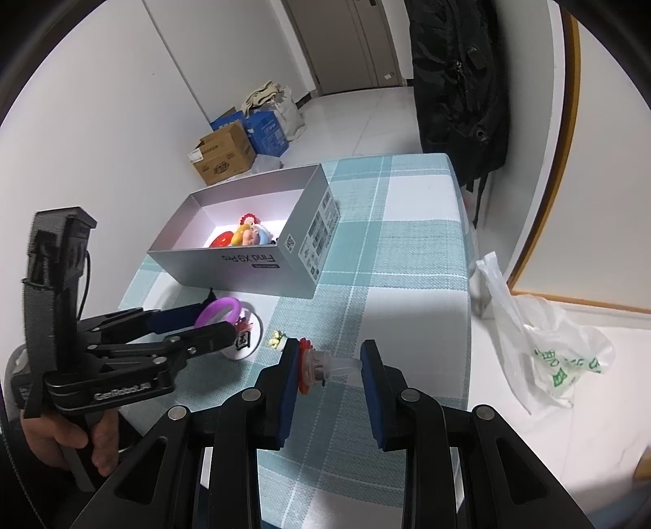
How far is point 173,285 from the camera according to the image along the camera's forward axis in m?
0.27

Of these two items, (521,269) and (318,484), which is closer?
(318,484)

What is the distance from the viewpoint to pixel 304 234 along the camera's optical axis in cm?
17.9

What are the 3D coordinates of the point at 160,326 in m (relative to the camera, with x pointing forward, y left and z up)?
(0.171, 0.143, -0.037)

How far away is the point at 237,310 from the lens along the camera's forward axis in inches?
7.19

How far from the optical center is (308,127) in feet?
4.97

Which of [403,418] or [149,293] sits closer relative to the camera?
[403,418]

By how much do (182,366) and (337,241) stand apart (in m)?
0.16

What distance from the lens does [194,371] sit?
0.615ft

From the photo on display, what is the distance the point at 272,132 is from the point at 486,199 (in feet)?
3.88

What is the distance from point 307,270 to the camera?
188 millimetres

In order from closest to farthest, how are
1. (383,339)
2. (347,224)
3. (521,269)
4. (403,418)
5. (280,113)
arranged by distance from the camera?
(403,418)
(383,339)
(347,224)
(521,269)
(280,113)

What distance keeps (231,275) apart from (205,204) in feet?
0.46

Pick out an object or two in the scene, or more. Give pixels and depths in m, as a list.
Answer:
- red flower [322,363]: 0.113 m
- plastic bag [540,337]: 0.311 m

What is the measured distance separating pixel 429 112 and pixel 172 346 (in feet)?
1.56

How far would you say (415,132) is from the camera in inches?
44.72

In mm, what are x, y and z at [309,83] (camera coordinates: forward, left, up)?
(1918, 226, 1981)

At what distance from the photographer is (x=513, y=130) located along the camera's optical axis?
272 millimetres
